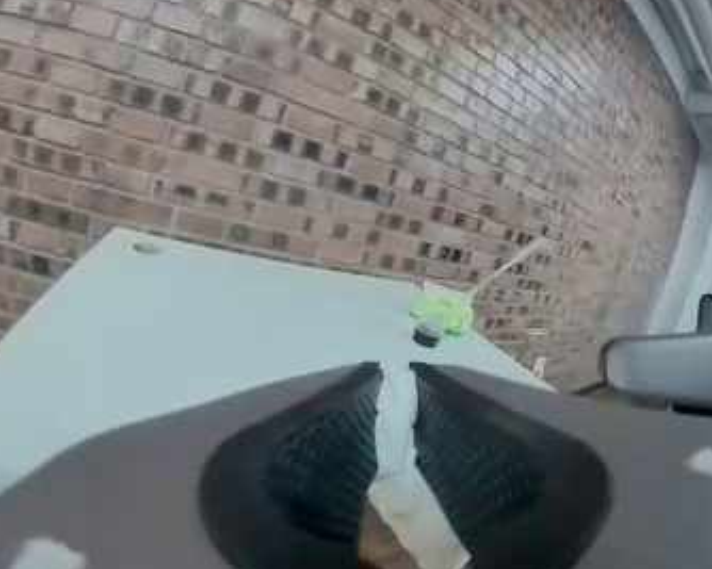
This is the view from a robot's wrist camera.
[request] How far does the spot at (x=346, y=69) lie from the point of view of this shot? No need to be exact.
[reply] 26 inches
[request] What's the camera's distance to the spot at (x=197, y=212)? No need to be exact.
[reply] 27 inches
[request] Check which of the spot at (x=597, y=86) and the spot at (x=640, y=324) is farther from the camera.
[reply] the spot at (x=640, y=324)
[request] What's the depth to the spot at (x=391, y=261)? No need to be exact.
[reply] 36 inches
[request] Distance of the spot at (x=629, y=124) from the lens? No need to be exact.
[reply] 47 inches
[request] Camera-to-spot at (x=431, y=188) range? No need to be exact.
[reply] 34 inches
